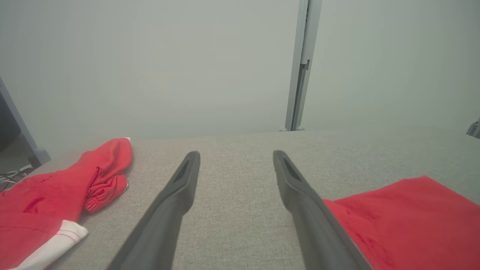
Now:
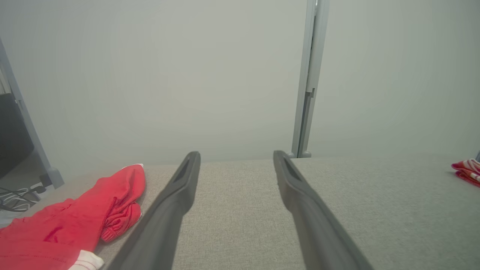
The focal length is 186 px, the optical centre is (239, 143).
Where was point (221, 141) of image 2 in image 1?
[213, 116]
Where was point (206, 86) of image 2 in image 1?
[195, 58]
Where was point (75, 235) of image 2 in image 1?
[57, 206]
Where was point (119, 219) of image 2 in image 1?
[103, 189]
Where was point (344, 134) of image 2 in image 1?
[338, 108]
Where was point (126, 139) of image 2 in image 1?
[113, 116]
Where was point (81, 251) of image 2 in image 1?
[64, 221]
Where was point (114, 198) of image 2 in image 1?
[97, 168]
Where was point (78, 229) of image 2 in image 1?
[59, 199]
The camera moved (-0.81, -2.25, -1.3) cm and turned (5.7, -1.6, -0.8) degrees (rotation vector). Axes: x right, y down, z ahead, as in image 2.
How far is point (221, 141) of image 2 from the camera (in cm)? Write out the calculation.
Same point in image 1: (213, 116)
Lens distortion: small
Without the rotation = (213, 116) rotated by (-5.7, 1.6, 0.8) degrees = (219, 134)
Parallax in y = 134 − 141 = -7 px, too small to triangulate
Depth ≈ 72.4 cm
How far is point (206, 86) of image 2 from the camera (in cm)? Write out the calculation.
Same point in image 1: (195, 58)
Lens distortion: small
Without the rotation = (195, 58) rotated by (-5.7, 1.6, 0.8) degrees = (203, 79)
Parallax in y = 79 − 86 = -7 px, too small to triangulate
Depth ≈ 64.1 cm
